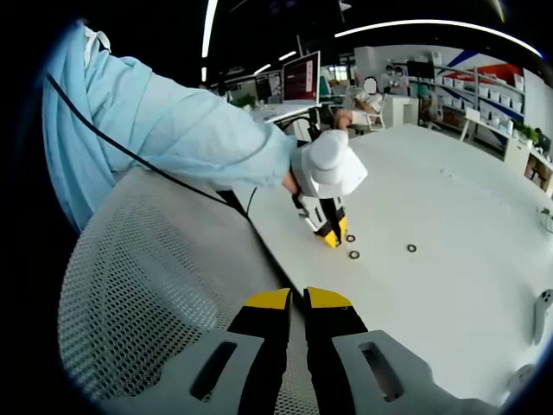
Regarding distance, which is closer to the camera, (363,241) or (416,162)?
(363,241)

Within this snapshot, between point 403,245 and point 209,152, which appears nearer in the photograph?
point 209,152

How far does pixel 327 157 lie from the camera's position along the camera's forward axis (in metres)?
0.178

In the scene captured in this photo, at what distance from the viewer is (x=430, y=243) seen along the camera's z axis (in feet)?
0.921

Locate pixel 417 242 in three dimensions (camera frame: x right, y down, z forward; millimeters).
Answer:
(265, 69, 293)

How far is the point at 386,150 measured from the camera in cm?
63.2

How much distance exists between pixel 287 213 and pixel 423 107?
4.431m

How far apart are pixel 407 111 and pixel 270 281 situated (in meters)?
4.422

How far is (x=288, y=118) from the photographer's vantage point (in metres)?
0.694

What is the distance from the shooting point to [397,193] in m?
0.420

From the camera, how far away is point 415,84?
2532 mm

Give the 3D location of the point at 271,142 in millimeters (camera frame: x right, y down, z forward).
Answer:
(-19, -86, 227)

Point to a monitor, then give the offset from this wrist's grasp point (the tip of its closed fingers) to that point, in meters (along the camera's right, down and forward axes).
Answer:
(301, 79), offset (0.061, -0.668, 0.584)

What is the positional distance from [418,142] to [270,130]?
2.701 feet

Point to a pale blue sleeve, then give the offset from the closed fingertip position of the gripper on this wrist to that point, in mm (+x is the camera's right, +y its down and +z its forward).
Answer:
(173, 130), offset (-152, -153, 53)

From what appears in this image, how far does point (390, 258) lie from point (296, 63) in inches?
36.67

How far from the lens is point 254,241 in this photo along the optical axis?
38.3cm

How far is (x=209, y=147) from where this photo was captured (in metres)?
0.204

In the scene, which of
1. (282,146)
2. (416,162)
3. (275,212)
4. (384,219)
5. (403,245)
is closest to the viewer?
(282,146)
